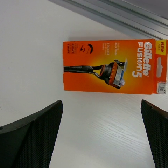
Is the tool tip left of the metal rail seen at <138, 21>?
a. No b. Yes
b
